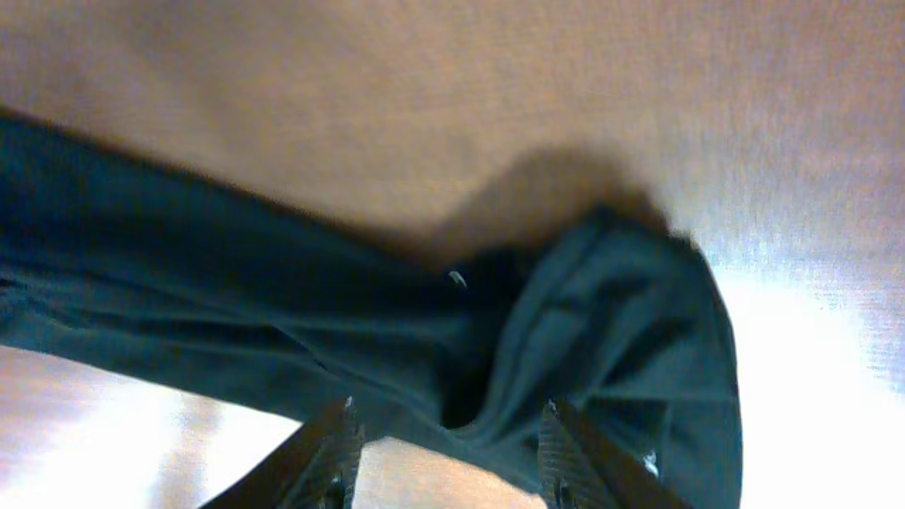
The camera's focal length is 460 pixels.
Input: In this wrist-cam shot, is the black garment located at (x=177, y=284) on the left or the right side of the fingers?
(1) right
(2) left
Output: 2
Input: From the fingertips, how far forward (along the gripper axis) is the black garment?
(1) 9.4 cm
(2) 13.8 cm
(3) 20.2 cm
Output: 3
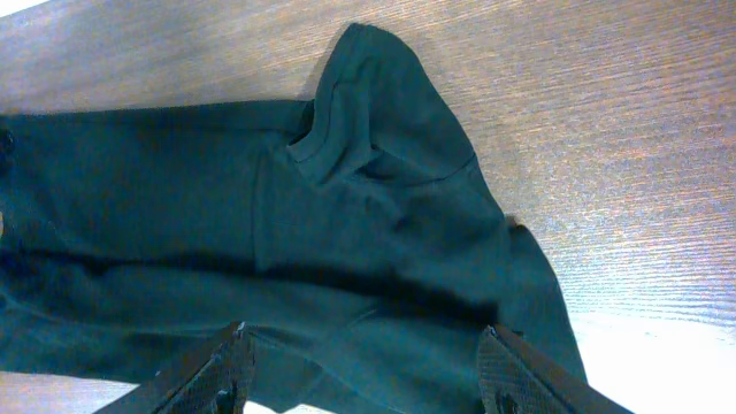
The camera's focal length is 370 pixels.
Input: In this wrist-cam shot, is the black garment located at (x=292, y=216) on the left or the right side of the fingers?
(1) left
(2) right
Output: 1
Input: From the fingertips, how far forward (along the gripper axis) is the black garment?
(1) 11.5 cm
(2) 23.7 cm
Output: 2
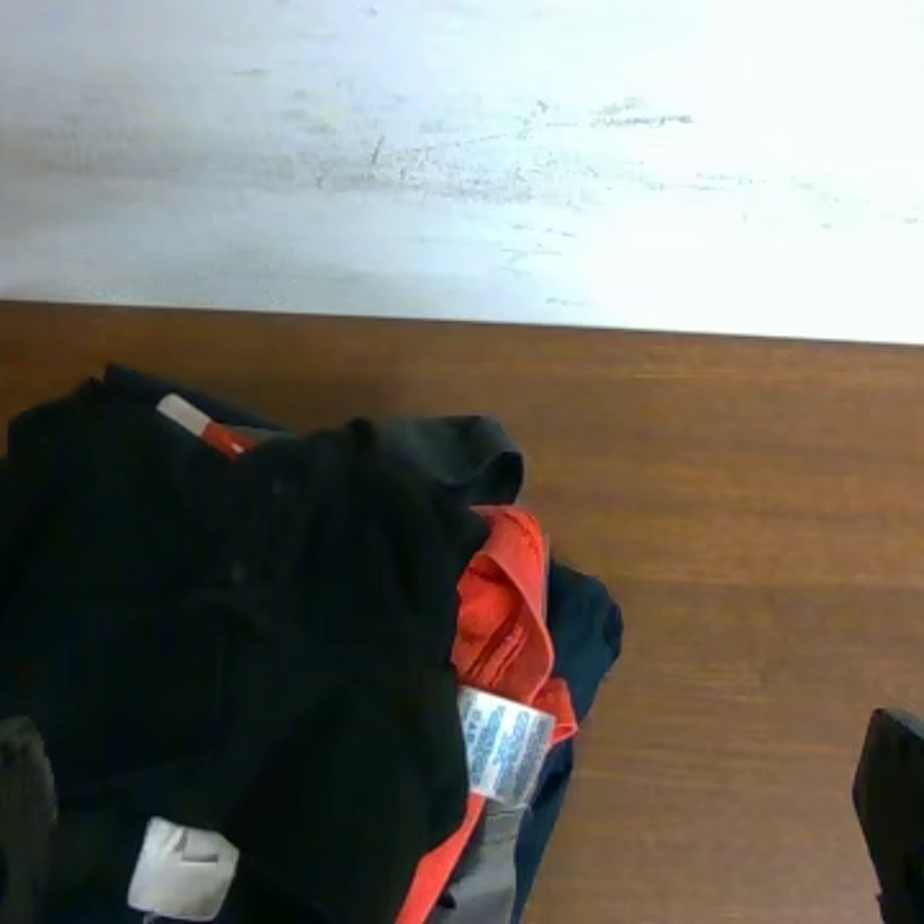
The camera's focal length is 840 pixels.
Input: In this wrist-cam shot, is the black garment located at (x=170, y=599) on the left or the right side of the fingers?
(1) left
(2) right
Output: 1
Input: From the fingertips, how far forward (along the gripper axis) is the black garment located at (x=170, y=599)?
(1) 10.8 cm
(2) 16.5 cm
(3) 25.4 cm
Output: 2
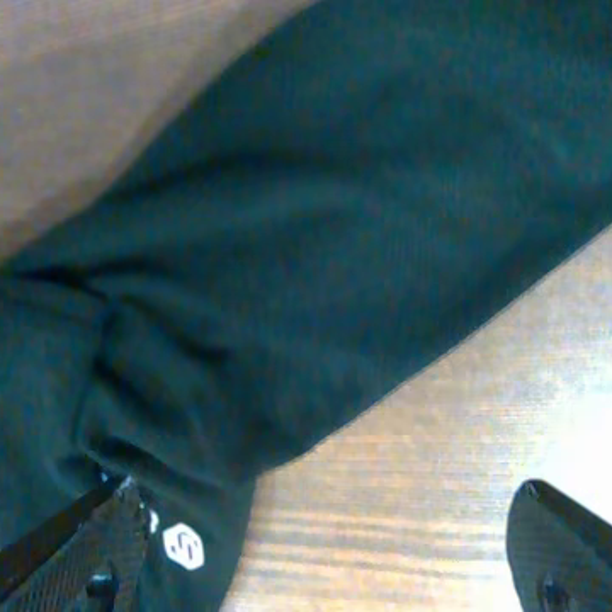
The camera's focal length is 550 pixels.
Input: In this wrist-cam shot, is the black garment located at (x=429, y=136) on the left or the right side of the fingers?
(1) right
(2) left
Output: 1
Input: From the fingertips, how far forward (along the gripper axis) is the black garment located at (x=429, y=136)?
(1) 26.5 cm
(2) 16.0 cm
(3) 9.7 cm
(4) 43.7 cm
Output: 2
